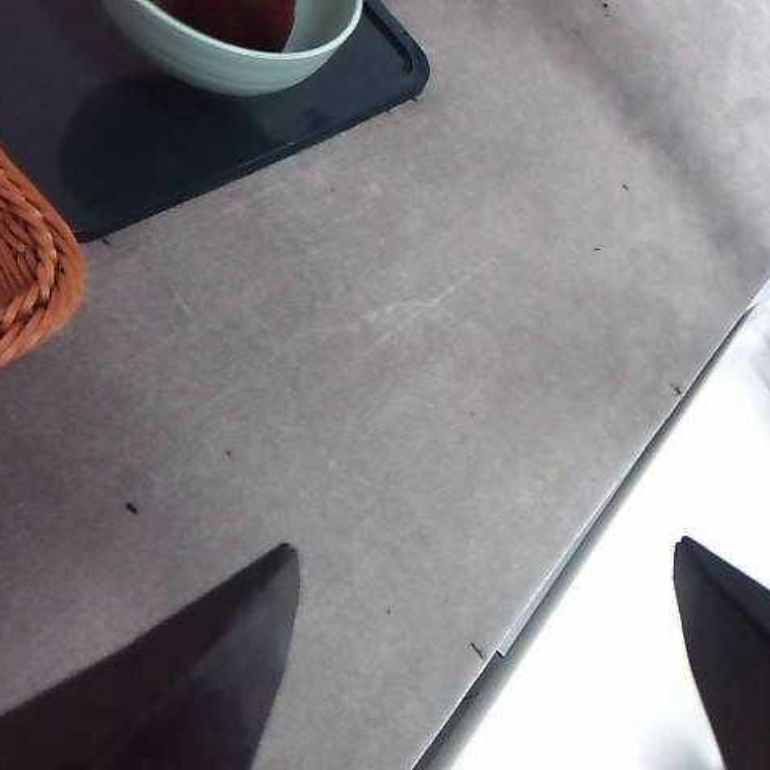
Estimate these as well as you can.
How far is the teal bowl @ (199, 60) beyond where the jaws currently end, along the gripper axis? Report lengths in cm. 23
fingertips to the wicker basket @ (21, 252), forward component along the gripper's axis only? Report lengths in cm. 15
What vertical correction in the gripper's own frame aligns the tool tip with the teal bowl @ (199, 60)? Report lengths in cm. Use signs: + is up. +9
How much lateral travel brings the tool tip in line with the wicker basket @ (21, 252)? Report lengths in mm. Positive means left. +161
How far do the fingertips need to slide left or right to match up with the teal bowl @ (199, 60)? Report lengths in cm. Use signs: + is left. +12
